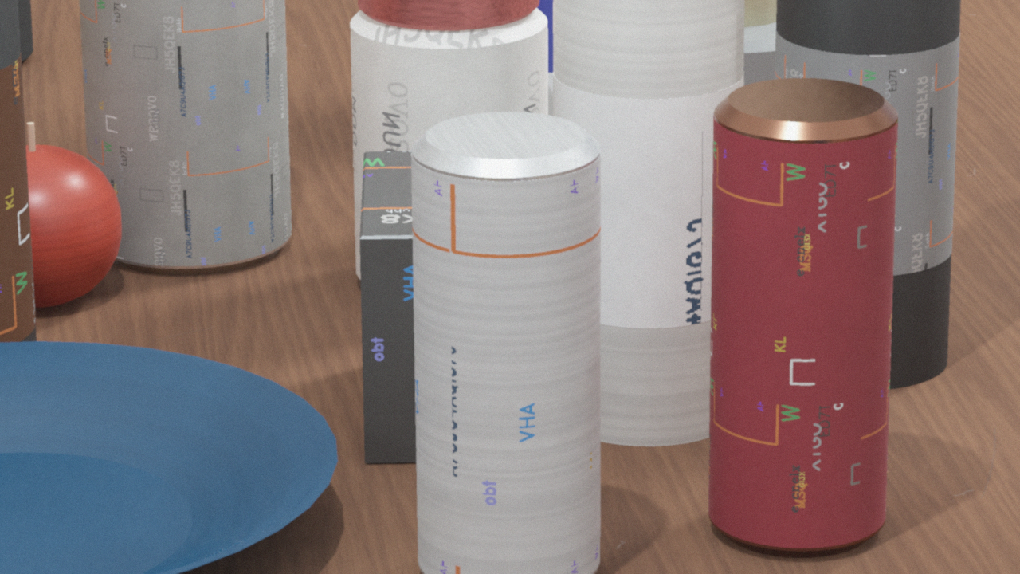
Query: Depth check: is the surface at (207, 235) in front of the can at (801, 315) from the camera's point of view? Yes or no?
Result: No.
Query: Range to the surface at (163, 478)?
Result: 1092 mm.
Query: How far does the surface at (268, 514) lie from the point of view of this shot?
Result: 1031 mm.
Query: If you measured straight from the surface at (484, 1) to the can at (801, 315) with a ruler, what would you get?
Result: 239 mm.
